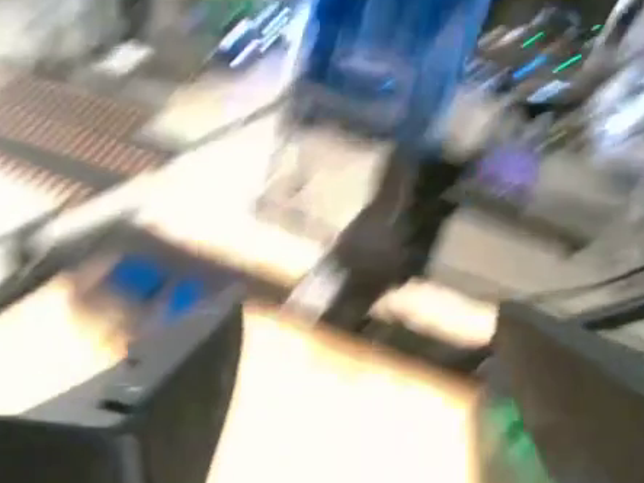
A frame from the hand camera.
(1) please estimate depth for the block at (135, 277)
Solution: 0.60 meters
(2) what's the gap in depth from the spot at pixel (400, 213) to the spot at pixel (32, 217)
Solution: 1.56 meters
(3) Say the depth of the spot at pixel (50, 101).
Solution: 3.28 meters
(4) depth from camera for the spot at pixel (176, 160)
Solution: 2.93 meters
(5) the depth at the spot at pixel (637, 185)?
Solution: 3.07 meters
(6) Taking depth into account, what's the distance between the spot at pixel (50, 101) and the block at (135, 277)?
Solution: 3.30 meters
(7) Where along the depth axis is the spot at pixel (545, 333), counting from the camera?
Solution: 0.08 meters
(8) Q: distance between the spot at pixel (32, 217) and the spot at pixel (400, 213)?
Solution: 2.08 meters
